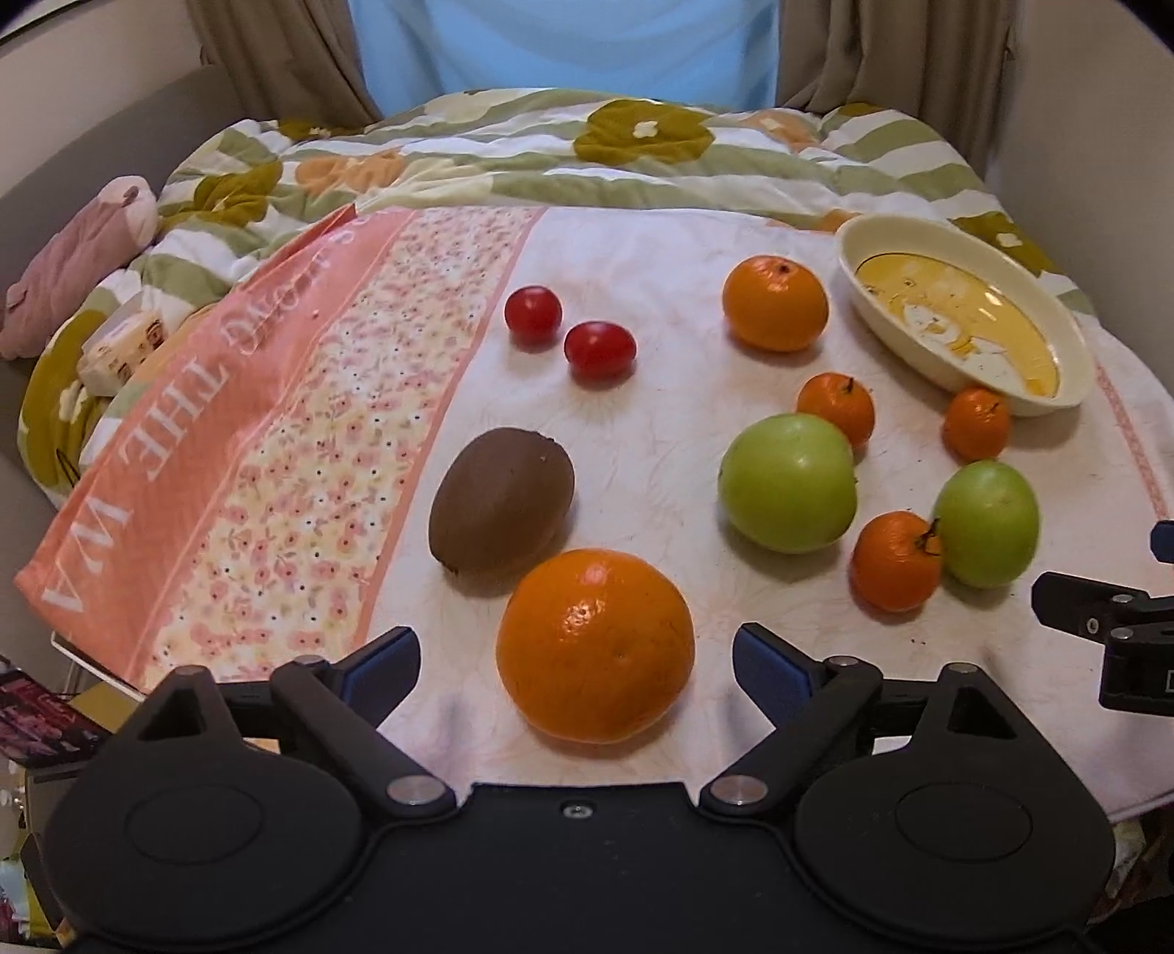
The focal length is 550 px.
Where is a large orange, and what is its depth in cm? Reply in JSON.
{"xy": [594, 646], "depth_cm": 14.5}
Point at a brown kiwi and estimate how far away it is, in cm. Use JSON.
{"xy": [503, 503], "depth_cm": 19.6}
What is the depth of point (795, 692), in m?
0.106
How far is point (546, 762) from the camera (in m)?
0.171
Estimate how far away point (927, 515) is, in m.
0.215
